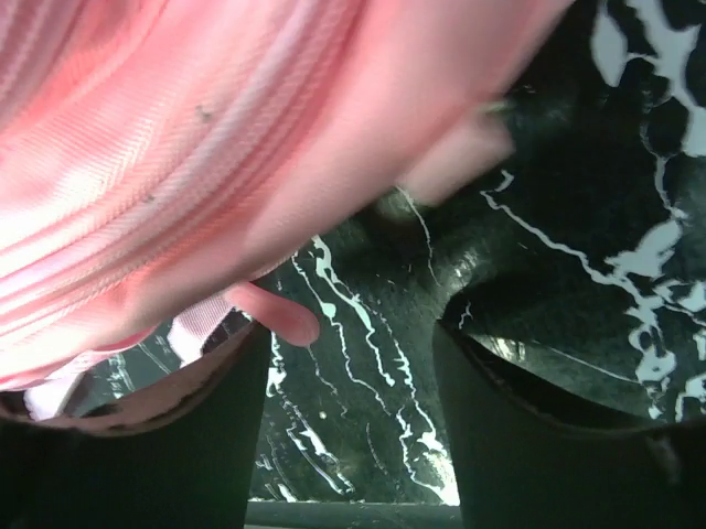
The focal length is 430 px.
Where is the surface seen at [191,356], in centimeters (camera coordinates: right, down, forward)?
(-9.2, 4.9, 23.9)

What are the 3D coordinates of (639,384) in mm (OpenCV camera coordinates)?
(86, 35, 131)

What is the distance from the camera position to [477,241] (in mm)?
138

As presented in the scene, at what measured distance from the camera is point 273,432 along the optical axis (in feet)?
0.755

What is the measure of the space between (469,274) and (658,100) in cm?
6.9

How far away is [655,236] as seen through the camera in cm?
11.4

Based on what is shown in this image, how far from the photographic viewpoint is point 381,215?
0.495 ft

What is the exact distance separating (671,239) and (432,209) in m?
0.066

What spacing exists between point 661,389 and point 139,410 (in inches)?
5.53

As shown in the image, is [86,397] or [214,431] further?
[86,397]

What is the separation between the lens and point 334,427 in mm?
205

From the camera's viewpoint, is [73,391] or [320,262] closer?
[320,262]

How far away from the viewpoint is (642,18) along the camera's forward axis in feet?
0.325

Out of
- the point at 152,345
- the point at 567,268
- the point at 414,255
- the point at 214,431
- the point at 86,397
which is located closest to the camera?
the point at 214,431

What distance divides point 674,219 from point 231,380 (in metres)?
0.118

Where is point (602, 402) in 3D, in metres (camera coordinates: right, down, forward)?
(0.079, 0.043, 0.138)

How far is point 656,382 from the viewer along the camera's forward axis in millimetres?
128

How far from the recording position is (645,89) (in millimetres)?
104

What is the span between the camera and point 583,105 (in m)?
0.111

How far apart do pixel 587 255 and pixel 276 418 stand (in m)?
0.169

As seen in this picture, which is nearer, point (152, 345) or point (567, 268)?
point (567, 268)

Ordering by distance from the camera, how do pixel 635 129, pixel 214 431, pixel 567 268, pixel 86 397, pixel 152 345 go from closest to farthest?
1. pixel 214 431
2. pixel 635 129
3. pixel 567 268
4. pixel 152 345
5. pixel 86 397
